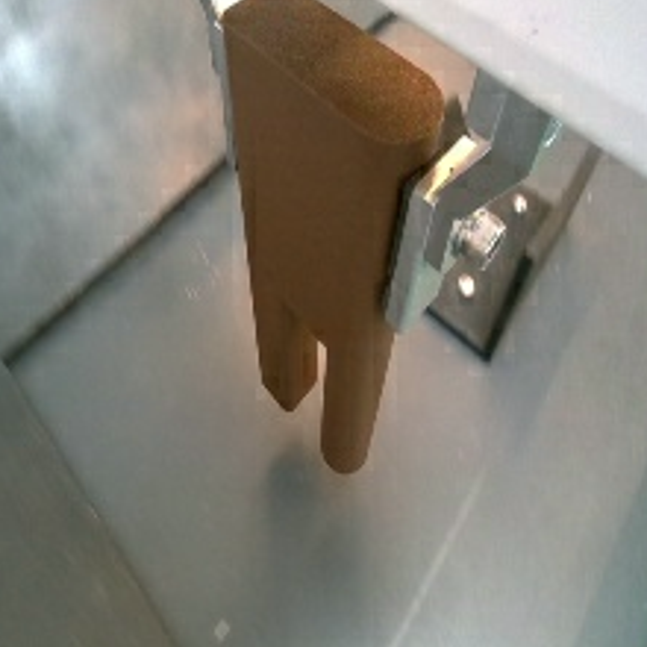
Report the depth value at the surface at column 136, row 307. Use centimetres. 30.4
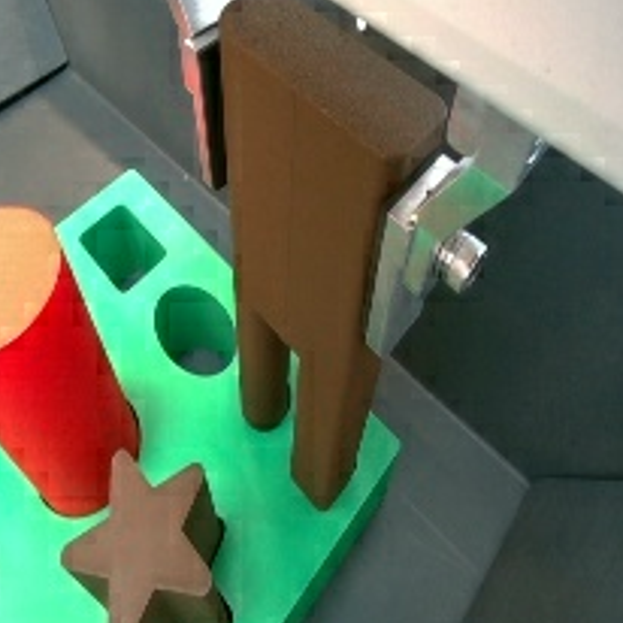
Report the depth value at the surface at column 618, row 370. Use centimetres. 23.3
